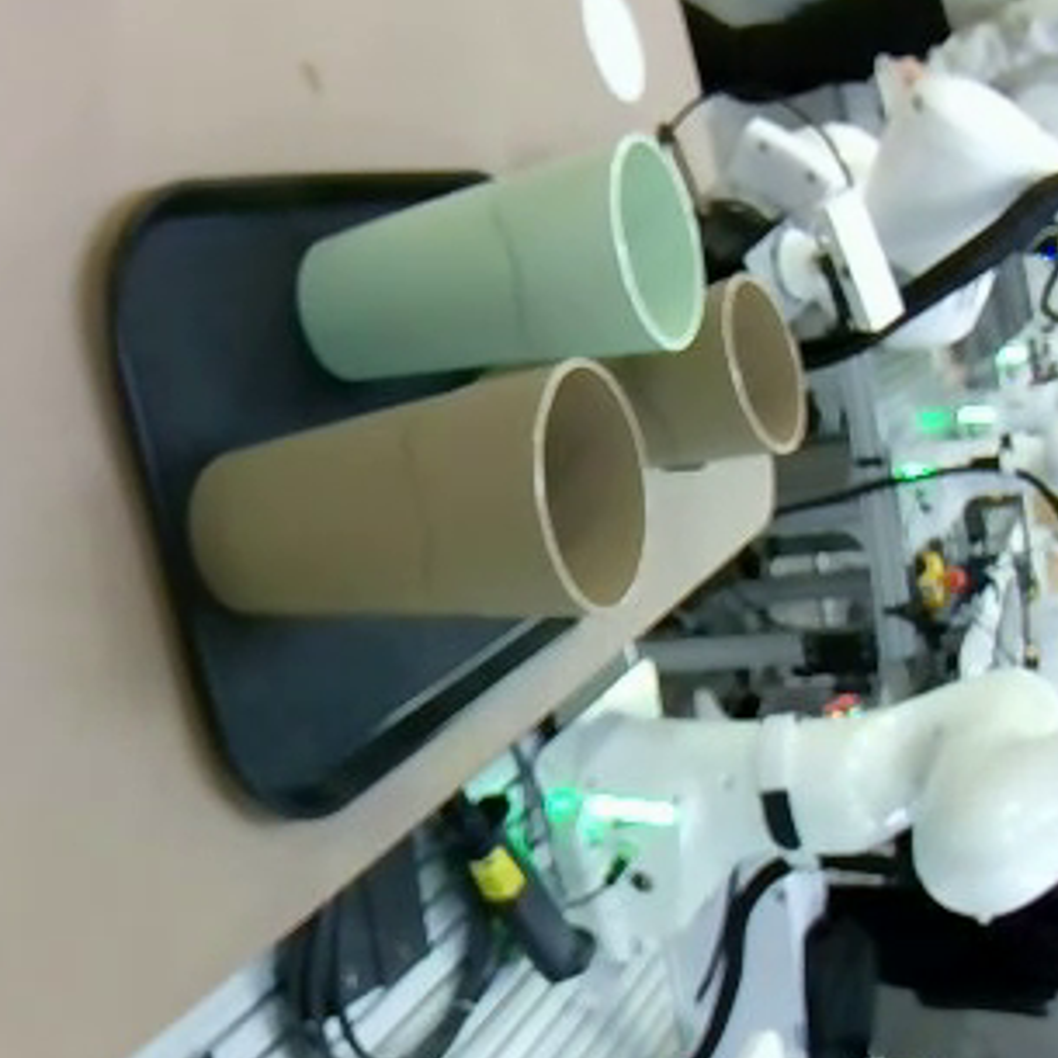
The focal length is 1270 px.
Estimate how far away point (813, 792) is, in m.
0.945
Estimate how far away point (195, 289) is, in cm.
48.5
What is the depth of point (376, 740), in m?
0.573
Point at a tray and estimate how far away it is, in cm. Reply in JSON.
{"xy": [317, 702], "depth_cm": 53.8}
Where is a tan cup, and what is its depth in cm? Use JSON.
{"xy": [487, 497], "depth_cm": 39.3}
